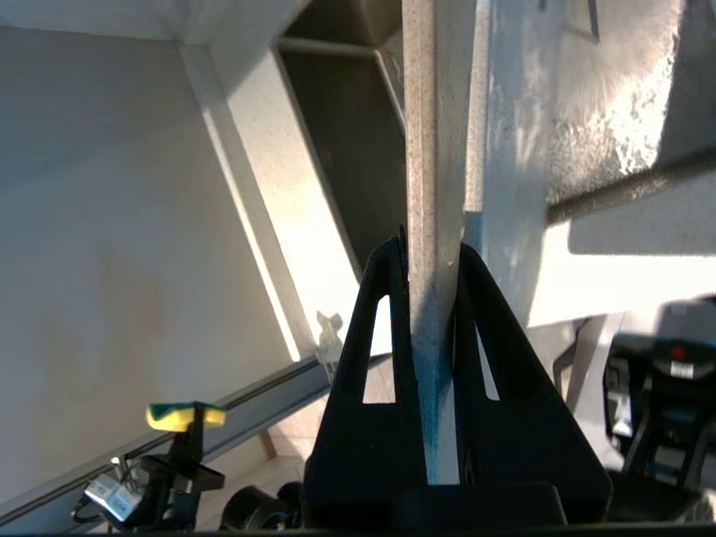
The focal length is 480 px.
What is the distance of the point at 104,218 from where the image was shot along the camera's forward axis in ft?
2.25

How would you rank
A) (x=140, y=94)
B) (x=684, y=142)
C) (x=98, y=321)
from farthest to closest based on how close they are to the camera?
(x=140, y=94)
(x=98, y=321)
(x=684, y=142)

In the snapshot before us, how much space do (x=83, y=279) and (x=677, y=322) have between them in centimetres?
109.9

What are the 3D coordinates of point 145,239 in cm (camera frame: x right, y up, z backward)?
(-31.0, 4.3, -71.8)

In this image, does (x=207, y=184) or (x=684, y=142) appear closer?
(x=684, y=142)

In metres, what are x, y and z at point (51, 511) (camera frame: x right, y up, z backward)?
(-0.360, -0.285, -0.575)

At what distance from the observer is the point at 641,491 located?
2.678 feet

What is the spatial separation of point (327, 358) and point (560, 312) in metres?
0.44

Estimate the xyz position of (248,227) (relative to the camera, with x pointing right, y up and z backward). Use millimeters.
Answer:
(-183, 69, -822)

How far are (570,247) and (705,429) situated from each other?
80.2 cm

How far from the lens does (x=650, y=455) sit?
1.00 metres

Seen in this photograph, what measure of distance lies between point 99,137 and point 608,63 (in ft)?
2.30

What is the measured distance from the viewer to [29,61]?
66.6cm

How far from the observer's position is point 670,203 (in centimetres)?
40.5

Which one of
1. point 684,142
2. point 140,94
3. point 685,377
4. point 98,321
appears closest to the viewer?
point 684,142

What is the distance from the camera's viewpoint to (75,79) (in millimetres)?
700

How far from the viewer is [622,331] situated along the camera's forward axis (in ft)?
3.56

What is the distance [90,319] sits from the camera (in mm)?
648

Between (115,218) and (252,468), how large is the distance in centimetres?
216.5

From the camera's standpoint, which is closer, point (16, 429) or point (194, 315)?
point (16, 429)

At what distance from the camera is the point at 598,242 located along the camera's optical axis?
45.5cm

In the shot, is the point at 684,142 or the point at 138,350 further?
the point at 138,350

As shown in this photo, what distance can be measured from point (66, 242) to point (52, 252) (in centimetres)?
2.1
